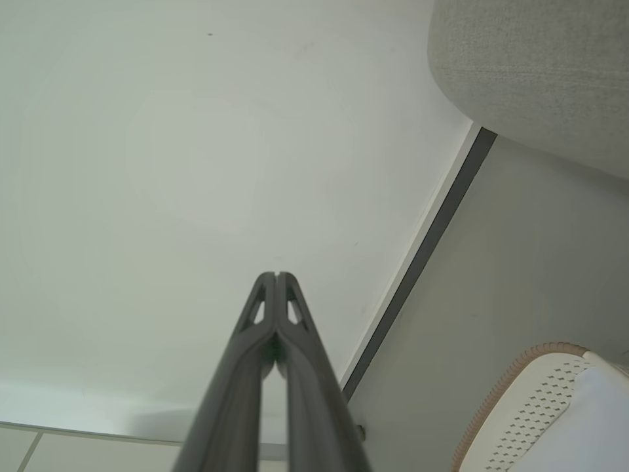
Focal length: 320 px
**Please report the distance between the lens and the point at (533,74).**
Maybe 24.9 centimetres.

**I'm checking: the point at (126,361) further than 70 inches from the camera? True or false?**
false

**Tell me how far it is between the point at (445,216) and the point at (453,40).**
~50.7 centimetres

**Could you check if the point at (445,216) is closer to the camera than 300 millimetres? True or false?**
false

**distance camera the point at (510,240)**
I'd estimate 63.3 centimetres.

